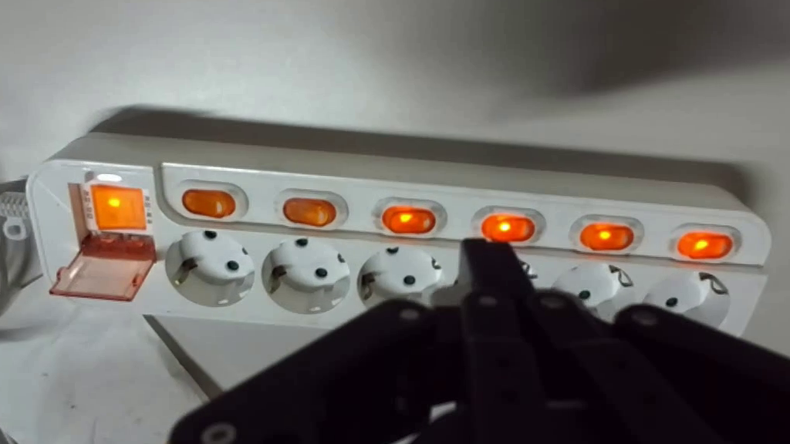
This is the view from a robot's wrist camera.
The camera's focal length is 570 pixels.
Estimate the main switch's real width, not how big it looks in the image.
(A) 4.6 cm (B) 2.2 cm
(B)
Where along the depth axis is the red flip cover, counting from the camera?
(A) 23.6 cm (B) 13.1 cm (C) 4.0 cm (D) 7.3 cm
(A)
If I'm looking through this camera, how far away is the main switch?
(A) 73.9 cm (B) 42.1 cm (C) 24.0 cm (D) 129.6 cm
(C)
